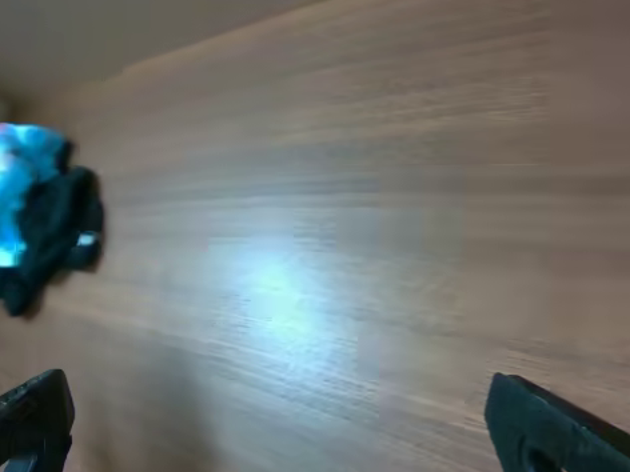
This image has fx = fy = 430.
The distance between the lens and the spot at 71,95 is 0.715 metres.
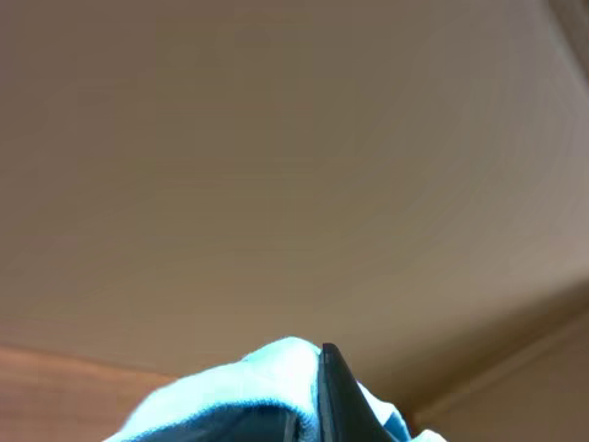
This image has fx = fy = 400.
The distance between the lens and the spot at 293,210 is 0.500 metres.
